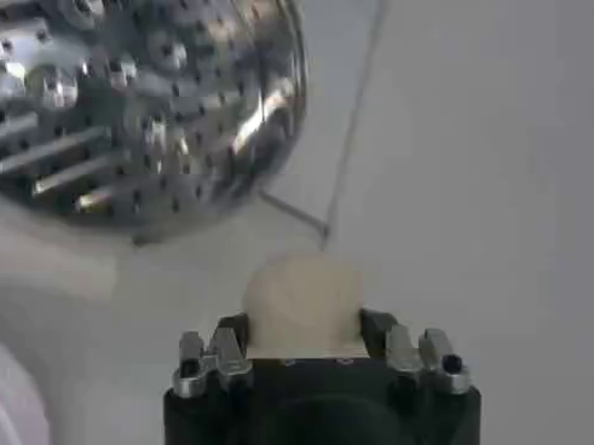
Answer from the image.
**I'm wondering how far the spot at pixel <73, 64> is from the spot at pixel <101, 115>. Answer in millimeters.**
approximately 43 mm

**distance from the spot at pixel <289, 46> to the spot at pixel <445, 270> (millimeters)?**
approximately 380 mm

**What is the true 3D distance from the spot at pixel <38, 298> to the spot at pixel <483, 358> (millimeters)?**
approximately 566 mm

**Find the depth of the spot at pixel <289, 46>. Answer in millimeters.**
approximately 353 mm

